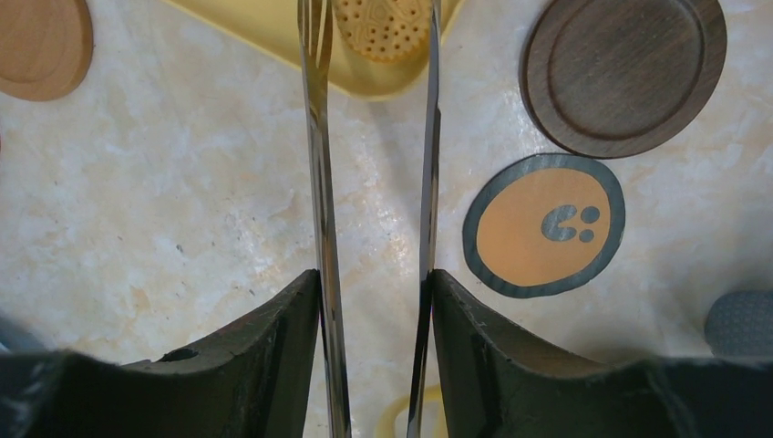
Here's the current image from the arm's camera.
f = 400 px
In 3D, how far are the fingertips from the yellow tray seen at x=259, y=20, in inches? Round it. 6 inches
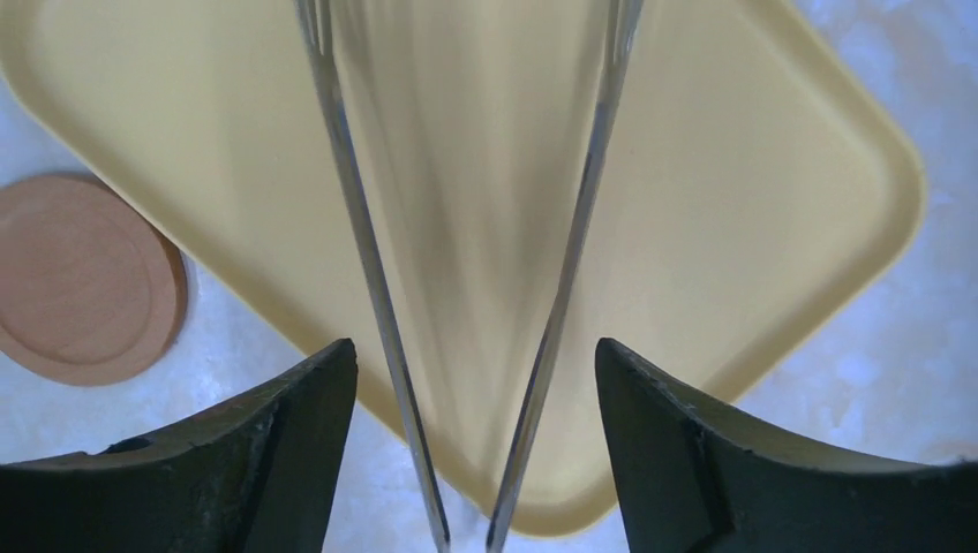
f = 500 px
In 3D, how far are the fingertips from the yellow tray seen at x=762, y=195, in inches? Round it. 5 inches
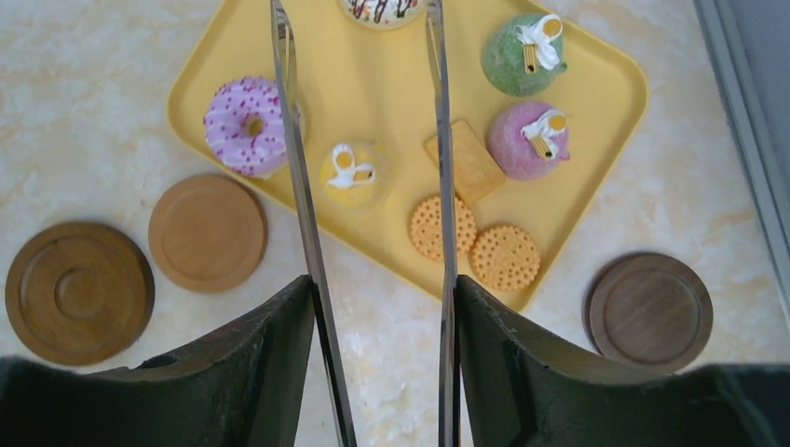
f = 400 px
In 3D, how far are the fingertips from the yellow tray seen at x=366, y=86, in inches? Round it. 8 inches
